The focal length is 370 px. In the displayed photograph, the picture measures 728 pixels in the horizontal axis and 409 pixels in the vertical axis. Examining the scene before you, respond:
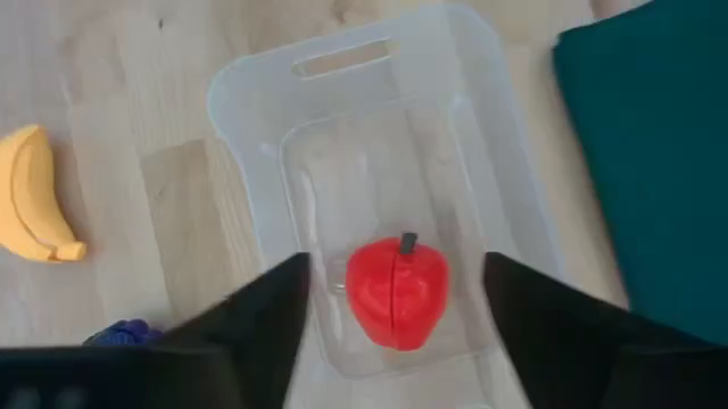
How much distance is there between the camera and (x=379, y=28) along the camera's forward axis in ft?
0.83

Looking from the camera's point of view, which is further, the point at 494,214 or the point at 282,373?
the point at 494,214

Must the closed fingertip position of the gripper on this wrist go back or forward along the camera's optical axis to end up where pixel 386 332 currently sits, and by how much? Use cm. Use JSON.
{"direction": "forward", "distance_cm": 8.0}

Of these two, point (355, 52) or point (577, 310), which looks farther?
point (355, 52)

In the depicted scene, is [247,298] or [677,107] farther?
[677,107]

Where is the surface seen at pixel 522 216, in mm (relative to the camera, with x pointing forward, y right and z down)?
(236, 100, 5)

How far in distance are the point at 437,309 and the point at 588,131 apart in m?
0.15

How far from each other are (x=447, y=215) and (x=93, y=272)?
0.803 feet

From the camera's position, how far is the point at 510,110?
0.24 metres

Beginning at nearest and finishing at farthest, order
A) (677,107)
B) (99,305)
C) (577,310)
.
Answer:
1. (577,310)
2. (677,107)
3. (99,305)

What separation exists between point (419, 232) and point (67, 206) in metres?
0.25

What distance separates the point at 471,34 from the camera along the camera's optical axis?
0.25m

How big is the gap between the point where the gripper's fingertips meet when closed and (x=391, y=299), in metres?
0.08

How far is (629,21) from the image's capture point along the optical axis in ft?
0.73

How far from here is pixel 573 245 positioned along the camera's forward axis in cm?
23.2

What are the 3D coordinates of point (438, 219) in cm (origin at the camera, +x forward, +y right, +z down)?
(24.0, 4.6, 0.8)

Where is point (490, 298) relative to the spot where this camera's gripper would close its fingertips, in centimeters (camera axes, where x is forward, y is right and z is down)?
(-0.7, 2.5, 0.6)

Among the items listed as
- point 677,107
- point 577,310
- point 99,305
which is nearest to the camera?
point 577,310

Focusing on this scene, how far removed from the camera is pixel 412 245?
0.638ft

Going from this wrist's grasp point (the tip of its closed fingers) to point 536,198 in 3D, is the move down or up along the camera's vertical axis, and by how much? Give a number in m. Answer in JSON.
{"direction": "up", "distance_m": 0.025}

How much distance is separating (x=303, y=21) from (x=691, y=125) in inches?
10.12

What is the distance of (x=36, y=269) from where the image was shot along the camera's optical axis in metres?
0.25

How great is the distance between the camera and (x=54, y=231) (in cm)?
23.4

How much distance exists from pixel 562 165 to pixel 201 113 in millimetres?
246

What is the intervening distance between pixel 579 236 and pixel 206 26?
29.2cm

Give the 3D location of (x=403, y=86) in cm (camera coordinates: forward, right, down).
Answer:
(24.8, 2.4, -8.2)

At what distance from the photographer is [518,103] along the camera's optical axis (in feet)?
0.80
